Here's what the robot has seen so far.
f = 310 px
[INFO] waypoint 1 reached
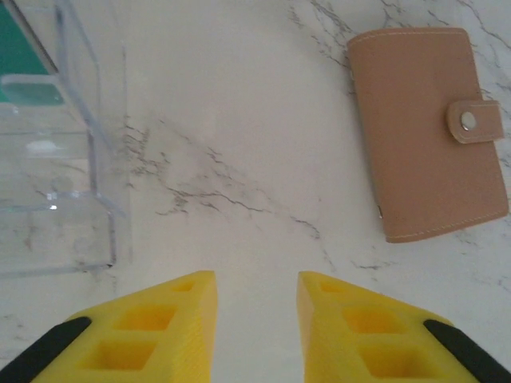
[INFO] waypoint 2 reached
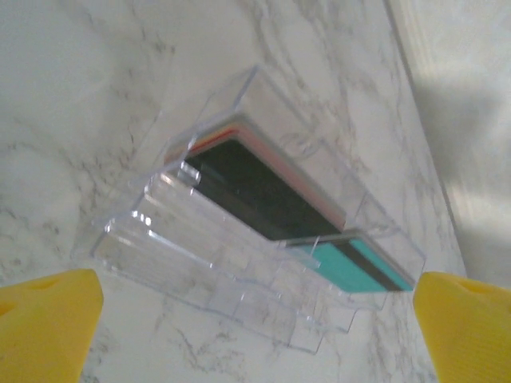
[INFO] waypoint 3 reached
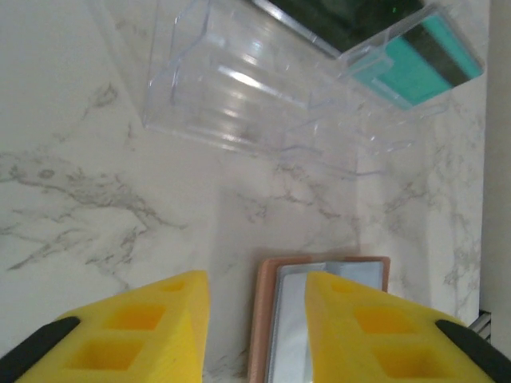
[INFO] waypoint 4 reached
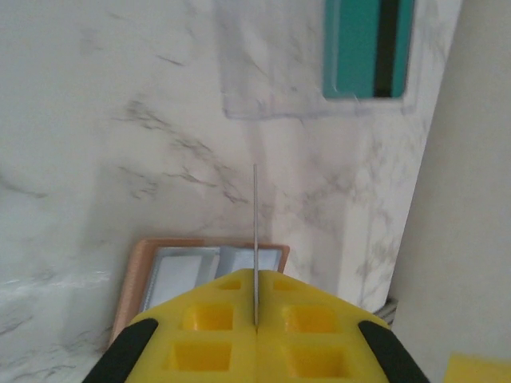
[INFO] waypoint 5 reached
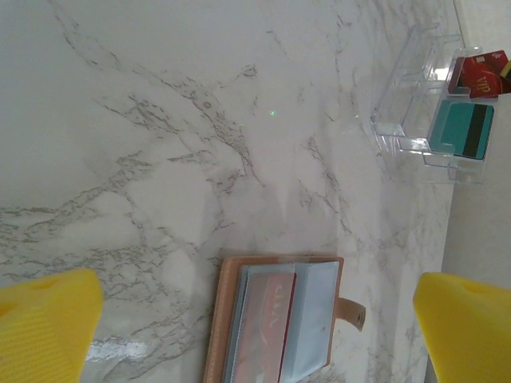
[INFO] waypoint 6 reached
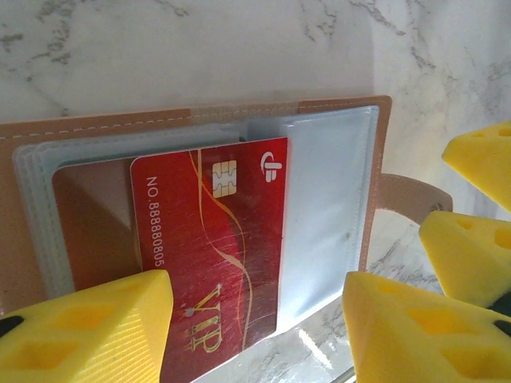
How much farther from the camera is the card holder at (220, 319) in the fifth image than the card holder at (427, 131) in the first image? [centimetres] 3.7
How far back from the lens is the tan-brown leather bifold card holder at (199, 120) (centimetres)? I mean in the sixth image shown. 9.9
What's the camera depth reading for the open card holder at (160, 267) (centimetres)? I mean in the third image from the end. 20.3
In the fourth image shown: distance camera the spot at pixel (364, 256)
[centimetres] 48.5
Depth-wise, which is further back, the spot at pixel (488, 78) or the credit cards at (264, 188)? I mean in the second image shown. spot at pixel (488, 78)
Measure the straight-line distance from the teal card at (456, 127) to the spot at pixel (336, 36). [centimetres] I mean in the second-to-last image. 16.6
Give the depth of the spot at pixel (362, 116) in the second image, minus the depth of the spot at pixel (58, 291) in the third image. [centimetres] 22.9
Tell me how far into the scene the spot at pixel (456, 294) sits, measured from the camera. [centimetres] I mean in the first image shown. 17.7
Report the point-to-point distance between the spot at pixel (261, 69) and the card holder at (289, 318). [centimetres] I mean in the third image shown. 17.2
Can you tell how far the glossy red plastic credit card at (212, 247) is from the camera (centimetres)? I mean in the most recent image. 9.9
